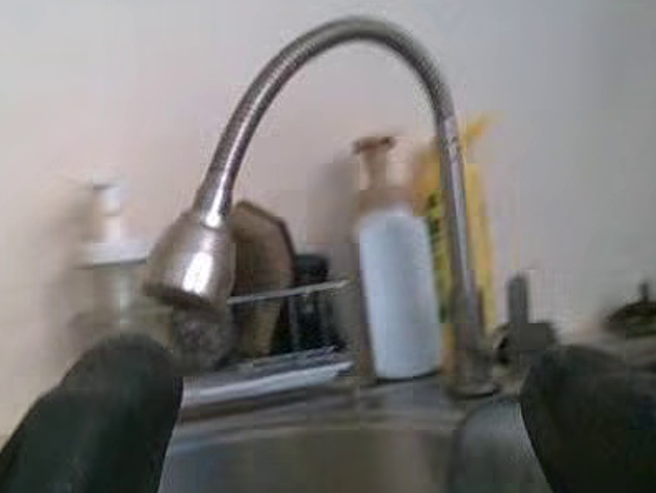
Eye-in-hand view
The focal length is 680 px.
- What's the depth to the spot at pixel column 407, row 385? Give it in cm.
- The depth is 52.7cm.
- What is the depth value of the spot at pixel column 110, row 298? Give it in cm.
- Looks like 50.1cm.
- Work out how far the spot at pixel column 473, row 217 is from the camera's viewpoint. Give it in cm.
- Somewhere near 57.5cm.
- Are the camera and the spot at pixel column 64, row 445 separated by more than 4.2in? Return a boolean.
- false
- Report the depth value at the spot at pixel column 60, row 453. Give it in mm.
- It's 64mm away.
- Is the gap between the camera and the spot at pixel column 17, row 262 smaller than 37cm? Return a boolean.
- false
